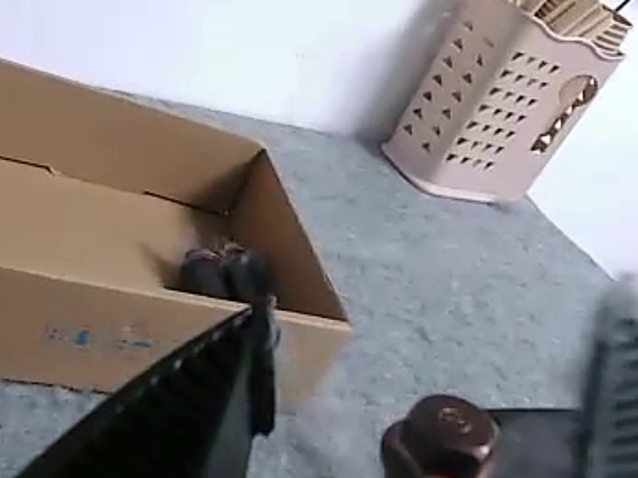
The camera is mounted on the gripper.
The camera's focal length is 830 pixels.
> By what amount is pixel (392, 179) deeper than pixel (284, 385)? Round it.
Approximately 31 cm.
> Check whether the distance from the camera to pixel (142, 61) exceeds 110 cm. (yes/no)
No.
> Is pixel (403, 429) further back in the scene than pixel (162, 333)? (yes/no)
No.
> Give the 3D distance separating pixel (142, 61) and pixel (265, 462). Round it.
Approximately 31 cm.
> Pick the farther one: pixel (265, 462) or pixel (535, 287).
Pixel (535, 287).
